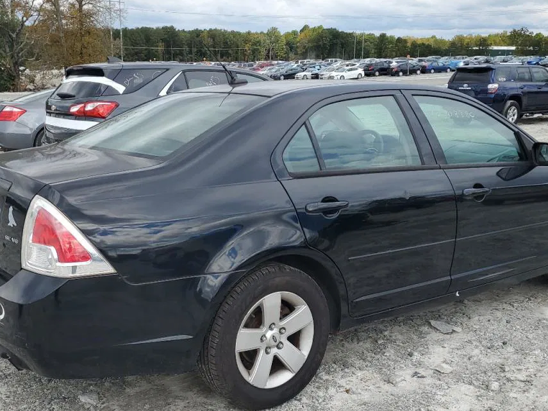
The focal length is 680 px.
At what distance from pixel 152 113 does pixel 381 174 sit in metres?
1.47

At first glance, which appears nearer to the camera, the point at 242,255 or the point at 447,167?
the point at 242,255

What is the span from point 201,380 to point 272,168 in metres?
1.28

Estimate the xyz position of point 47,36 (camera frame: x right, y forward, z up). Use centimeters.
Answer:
(-1539, 4729, 1149)

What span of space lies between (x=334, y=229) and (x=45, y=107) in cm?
860

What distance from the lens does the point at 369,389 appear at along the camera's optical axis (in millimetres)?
3661

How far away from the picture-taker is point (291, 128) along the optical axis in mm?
3583

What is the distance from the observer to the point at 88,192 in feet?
9.86

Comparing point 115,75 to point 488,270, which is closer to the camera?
point 488,270

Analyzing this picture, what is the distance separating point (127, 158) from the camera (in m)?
3.52

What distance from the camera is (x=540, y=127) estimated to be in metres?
18.0

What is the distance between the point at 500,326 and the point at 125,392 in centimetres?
249

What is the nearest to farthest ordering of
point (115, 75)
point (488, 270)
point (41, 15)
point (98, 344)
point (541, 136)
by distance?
1. point (98, 344)
2. point (488, 270)
3. point (115, 75)
4. point (541, 136)
5. point (41, 15)

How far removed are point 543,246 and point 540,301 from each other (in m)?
0.54

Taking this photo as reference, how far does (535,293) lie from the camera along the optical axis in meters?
5.18

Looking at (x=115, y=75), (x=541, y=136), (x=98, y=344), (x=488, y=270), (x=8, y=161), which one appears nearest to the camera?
(x=98, y=344)

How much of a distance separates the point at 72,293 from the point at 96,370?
396 millimetres

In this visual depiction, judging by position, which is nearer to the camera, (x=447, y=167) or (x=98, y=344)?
(x=98, y=344)

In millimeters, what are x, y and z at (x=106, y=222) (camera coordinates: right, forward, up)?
(-717, 2932, -72)

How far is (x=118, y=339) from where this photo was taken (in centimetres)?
296

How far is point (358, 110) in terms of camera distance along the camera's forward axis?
12.9 ft

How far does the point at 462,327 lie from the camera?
4524mm

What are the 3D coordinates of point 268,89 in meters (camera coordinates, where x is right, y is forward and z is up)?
(-0.03, 3.95, 0.66)
